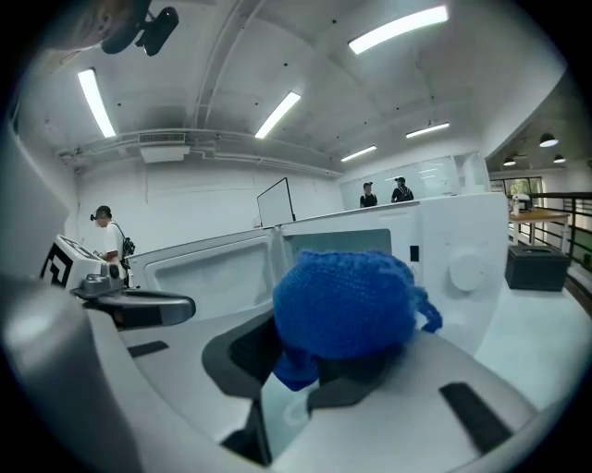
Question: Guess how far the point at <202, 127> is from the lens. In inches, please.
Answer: The depth is 89.6 inches.

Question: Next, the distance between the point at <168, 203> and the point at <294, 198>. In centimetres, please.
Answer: Roughly 360.0 centimetres.

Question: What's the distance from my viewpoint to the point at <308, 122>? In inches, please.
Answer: I'd estimate 134.9 inches.

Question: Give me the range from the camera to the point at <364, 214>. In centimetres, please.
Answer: Its depth is about 21.1 centimetres.

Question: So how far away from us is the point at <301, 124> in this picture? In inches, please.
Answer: Roughly 136.2 inches.

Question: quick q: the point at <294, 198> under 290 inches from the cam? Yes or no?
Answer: Yes

